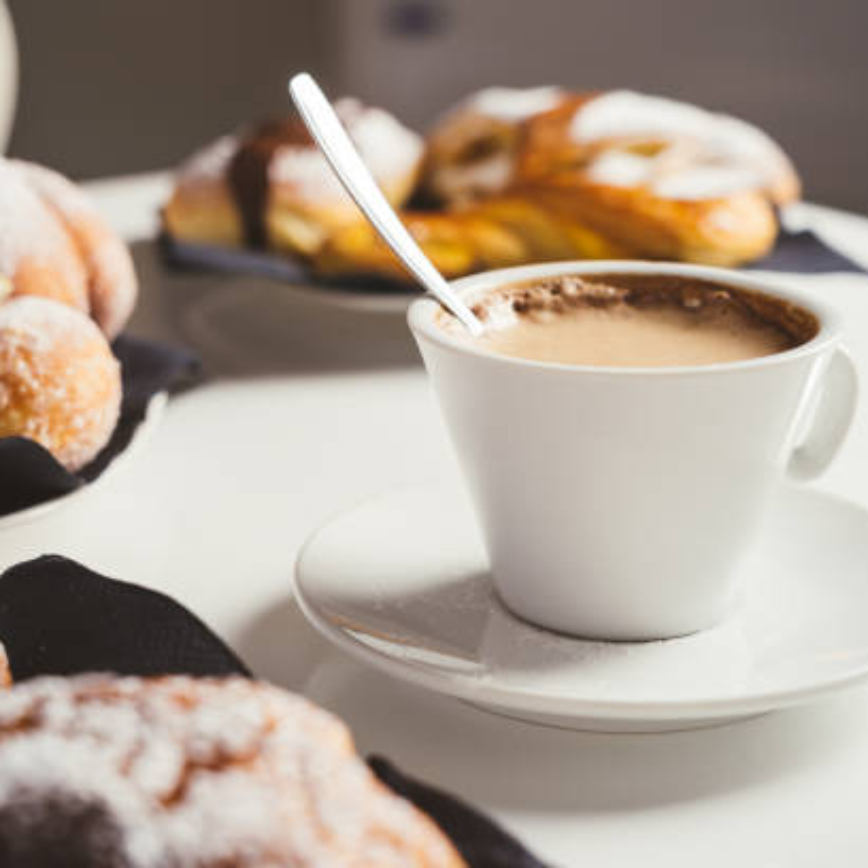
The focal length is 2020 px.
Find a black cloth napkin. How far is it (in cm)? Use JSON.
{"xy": [288, 269], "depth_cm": 73.7}
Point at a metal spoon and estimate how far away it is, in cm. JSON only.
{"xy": [371, 194], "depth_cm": 50.2}
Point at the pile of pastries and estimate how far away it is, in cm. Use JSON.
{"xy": [501, 186], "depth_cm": 84.1}
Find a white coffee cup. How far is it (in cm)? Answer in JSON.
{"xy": [632, 462], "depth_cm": 45.5}
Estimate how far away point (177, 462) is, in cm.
61.5
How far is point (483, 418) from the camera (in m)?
0.47
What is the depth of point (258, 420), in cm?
65.1
